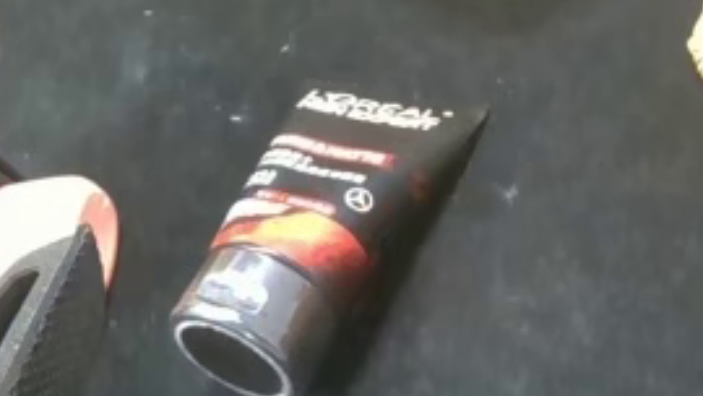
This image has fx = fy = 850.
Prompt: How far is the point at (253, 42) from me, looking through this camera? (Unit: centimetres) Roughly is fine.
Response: It's roughly 37 centimetres from the lens.

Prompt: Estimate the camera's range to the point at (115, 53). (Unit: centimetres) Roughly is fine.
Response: Maybe 39 centimetres.

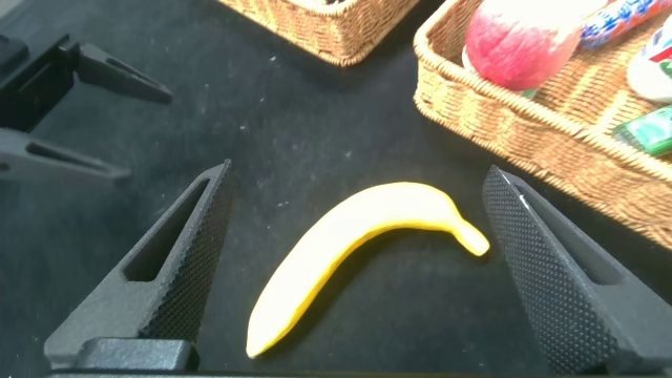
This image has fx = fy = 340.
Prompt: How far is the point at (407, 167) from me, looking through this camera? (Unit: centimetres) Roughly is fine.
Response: It's roughly 29 centimetres from the lens.

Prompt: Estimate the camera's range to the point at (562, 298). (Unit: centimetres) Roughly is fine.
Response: Maybe 8 centimetres.

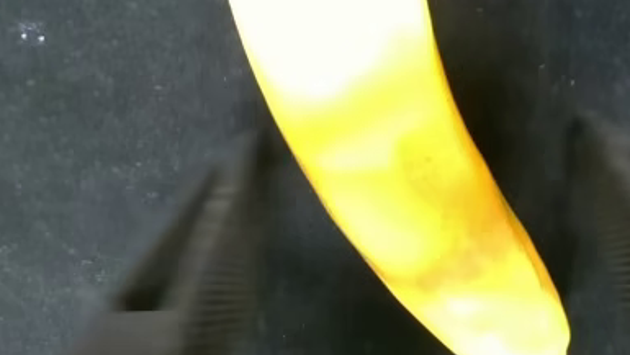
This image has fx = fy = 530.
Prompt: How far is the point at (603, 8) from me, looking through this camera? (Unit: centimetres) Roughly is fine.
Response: It's roughly 11 centimetres from the lens.

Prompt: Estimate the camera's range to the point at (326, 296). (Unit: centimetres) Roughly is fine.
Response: Maybe 15 centimetres.

